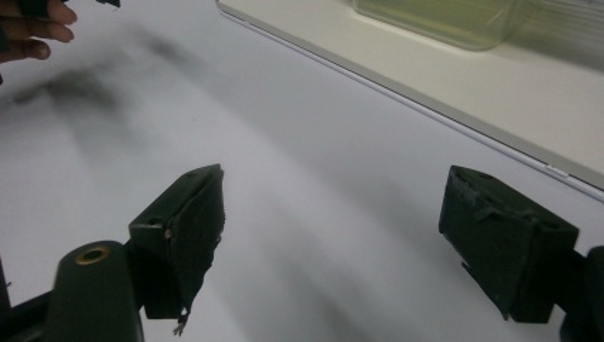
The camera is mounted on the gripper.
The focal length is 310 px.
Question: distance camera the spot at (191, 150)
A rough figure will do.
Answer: 0.22m

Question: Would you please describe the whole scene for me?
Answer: Two dark gripper jaws reach in from the lower left and lower right over a plain, pale surface with soft shadows on it. At the upper right is a flat, off-white panel with a see-through, slightly greenish container on it, partly out of view. Some fingers and something black can be seen at the upper left edge.

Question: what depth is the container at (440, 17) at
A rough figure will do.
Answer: 0.22m

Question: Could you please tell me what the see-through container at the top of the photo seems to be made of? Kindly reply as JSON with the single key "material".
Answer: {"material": "plastic"}

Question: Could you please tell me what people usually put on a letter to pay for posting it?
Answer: A postage stamp.

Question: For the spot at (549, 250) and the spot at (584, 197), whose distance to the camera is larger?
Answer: the spot at (584, 197)

